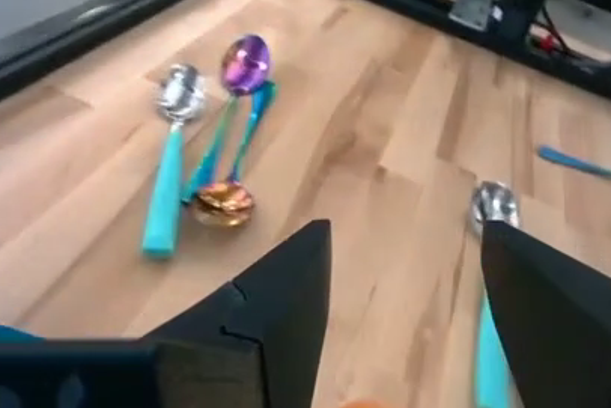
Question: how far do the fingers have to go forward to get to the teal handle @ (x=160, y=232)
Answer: 16.9 cm

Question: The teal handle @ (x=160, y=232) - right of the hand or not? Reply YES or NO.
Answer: NO

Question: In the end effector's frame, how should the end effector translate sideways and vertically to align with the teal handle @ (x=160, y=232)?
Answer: 13.6 cm left; 9.2 cm down

